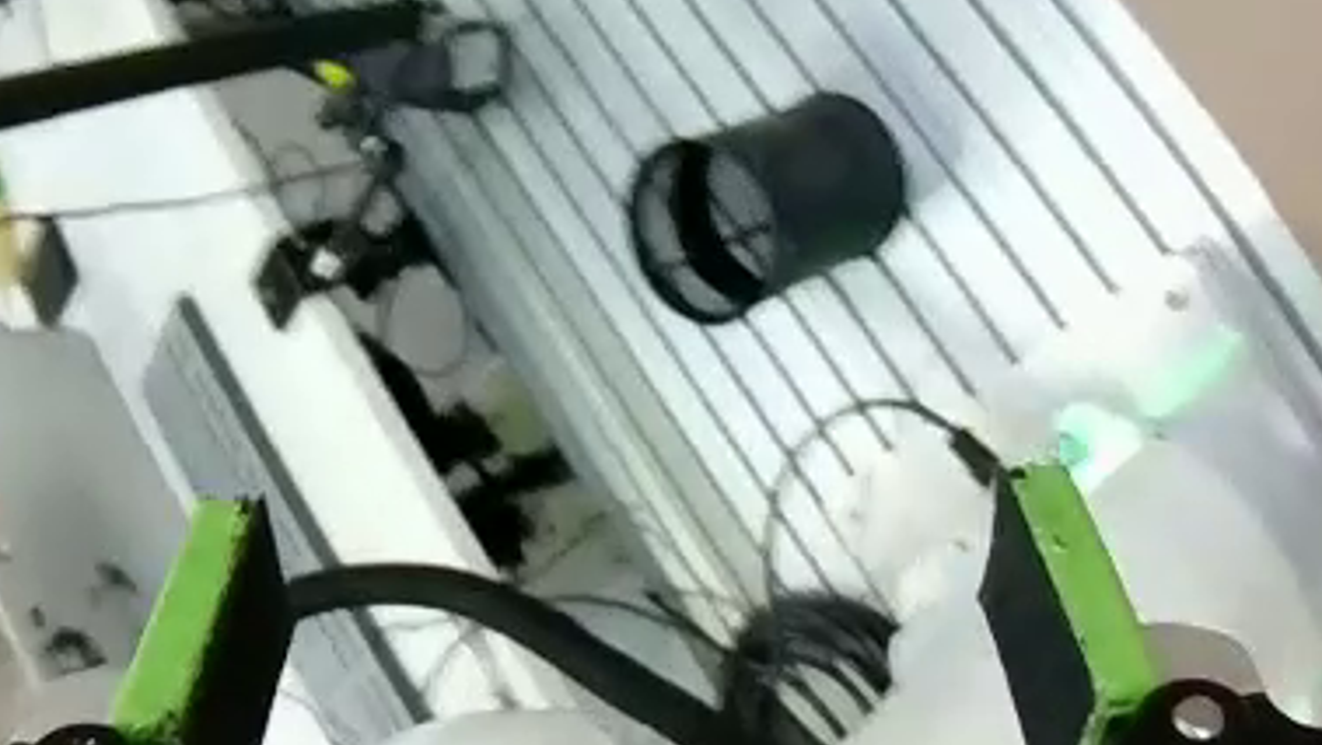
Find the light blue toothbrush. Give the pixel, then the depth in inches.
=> I can't tell, because I don't see any light blue toothbrush.
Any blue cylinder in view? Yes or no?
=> No
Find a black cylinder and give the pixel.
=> 767,204
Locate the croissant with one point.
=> No croissant in view, so I can't say.
